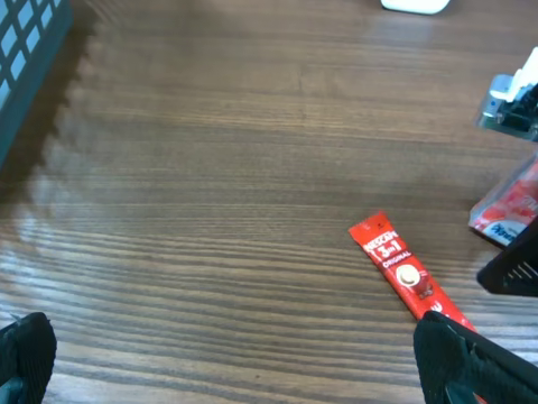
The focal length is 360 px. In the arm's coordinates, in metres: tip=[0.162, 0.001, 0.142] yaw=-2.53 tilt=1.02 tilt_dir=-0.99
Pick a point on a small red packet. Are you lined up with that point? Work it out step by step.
Small red packet: pixel (519, 204)
Where the gripper would land, going straight down: (217, 389)
Error right in the image ≈ 0.218 m
Error up in the image ≈ 0.122 m
Image right, in the arm's axes = (cos(yaw), sin(yaw)) = (cos(-2.53), sin(-2.53)) = (-0.819, -0.574)
Image up, in the arm's axes = (-sin(yaw), cos(yaw)) = (0.574, -0.819)
Move = error right × image right + error up × image up = 0.218 × (-0.819, -0.574) + 0.122 × (0.574, -0.819) = (-0.109, -0.225) m
New position = tip + move = (0.162, 0.001) + (-0.109, -0.225) = (0.053, -0.224) m
Distance to move = √((-0.109)² + (-0.225)²) = 0.250 m
Lined up (within 0.02 m)? 0.250 ≥ 0.02, so no
